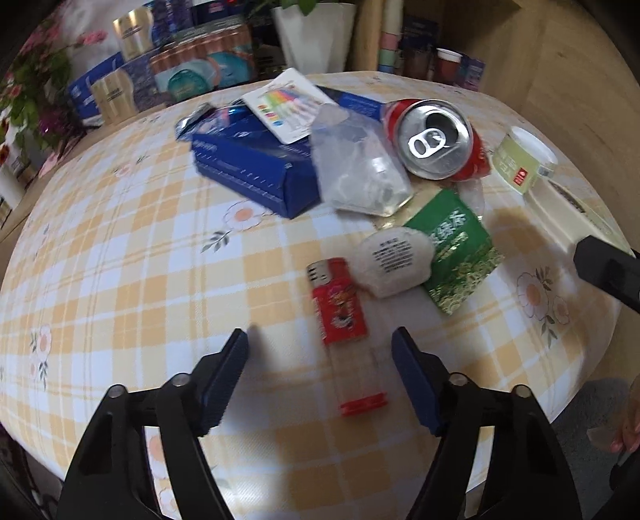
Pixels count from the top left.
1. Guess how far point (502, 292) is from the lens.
Approximately 0.136 meters.
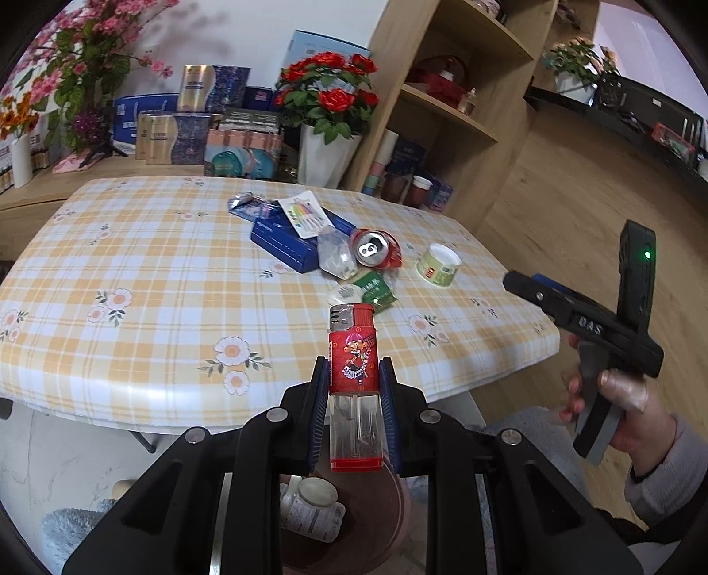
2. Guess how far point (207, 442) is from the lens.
Approximately 0.061 meters.
